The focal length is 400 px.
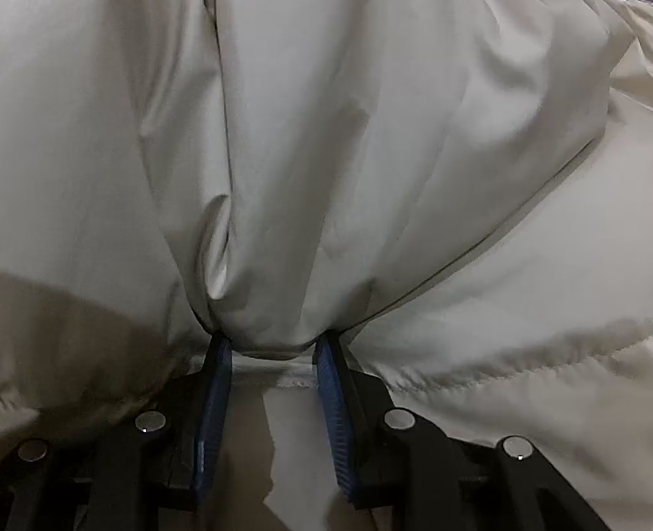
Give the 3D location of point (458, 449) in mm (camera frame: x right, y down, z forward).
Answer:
(30, 40, 77)

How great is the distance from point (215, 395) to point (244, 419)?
31 millimetres

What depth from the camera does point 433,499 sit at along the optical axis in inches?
2.28

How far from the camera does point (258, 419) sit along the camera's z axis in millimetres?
118

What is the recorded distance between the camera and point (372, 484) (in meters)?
0.067

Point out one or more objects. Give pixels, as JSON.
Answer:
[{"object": "beige puffer jacket", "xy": [276, 120]}]

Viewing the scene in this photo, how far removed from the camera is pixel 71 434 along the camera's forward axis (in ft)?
0.237

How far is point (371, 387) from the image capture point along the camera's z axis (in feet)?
0.312

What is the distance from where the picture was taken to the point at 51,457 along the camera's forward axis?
0.058 m

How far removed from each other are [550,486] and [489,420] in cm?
5.2

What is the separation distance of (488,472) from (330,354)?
54 mm

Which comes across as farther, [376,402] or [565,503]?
[376,402]

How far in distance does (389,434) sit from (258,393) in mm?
59

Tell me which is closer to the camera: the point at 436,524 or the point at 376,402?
the point at 436,524

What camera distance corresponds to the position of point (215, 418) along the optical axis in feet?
0.288

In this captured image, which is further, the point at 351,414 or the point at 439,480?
the point at 351,414

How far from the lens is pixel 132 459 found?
6.2cm

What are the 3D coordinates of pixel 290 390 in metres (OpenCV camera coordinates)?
(-0.011, 0.040, 0.124)
